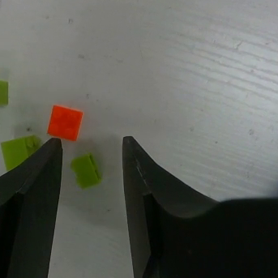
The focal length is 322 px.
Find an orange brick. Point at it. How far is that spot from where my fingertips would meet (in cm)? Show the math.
Where the fingertips would meet: at (91, 144), depth ≈ 14.9 cm
Orange brick: at (65, 121), depth ≈ 17.0 cm
Forward = object depth − fingertip depth = 17.0 − 14.9 = 2.1 cm
Right of the fingertips ≈ -1.5 cm
Down from the fingertips ≈ -0.9 cm
Straight-line distance = √(forward² + right² + down²) = √(2.1² + (-1.5)² + (-0.9)²) = 2.7 cm
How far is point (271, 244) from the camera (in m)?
0.03
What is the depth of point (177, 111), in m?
0.16
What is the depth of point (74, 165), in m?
0.16
